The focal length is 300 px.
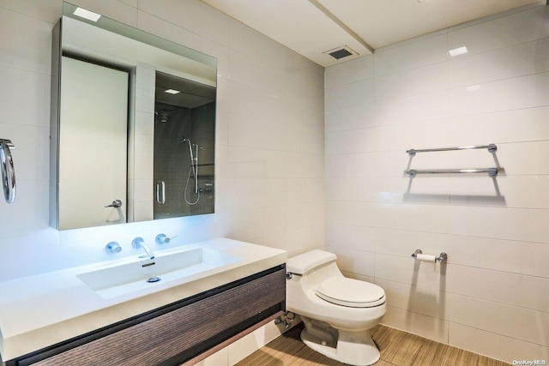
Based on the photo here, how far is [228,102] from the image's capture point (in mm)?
1933

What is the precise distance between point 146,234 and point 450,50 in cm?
236

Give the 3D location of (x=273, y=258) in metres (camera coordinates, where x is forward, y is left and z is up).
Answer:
(1.51, 0.01, -0.38)

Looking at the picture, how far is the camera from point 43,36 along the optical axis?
4.00ft

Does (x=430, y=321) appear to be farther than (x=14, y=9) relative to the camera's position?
Yes

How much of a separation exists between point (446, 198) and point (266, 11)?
1.78 m

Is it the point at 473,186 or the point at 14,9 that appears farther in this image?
the point at 473,186

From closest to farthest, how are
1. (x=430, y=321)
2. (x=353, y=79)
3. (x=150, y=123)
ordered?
1. (x=150, y=123)
2. (x=430, y=321)
3. (x=353, y=79)

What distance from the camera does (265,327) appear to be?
85.4 inches

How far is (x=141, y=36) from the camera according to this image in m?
1.48

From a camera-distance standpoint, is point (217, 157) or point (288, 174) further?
point (288, 174)

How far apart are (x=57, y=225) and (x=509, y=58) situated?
2688 mm

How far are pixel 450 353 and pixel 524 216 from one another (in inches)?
41.0

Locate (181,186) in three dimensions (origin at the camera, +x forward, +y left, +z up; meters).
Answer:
(1.66, 0.52, -0.02)

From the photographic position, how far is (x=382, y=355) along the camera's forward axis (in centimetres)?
203

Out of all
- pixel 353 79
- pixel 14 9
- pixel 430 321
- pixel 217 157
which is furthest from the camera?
pixel 353 79

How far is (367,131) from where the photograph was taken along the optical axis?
2.54 m

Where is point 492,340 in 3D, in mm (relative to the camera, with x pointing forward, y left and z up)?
(1972, -1444, -1044)

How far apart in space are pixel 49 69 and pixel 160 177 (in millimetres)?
646

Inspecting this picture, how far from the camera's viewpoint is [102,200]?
1.36 m

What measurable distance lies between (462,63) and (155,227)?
2282 mm

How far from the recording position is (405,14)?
196cm

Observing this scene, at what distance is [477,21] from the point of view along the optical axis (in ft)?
6.66
